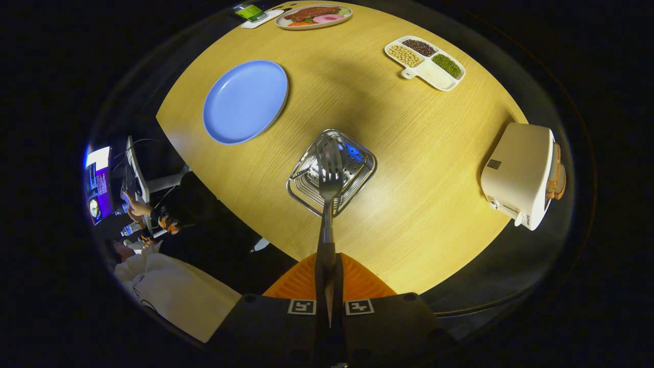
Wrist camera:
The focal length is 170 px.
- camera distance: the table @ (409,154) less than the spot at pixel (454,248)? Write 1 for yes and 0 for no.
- 1
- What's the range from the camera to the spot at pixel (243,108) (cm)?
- The depth is 25.9 cm.
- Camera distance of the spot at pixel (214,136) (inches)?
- Close to 10.8 in.
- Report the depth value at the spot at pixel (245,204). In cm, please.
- 33.0 cm from the camera.
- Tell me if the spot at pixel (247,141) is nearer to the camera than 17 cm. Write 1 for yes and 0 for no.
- 0
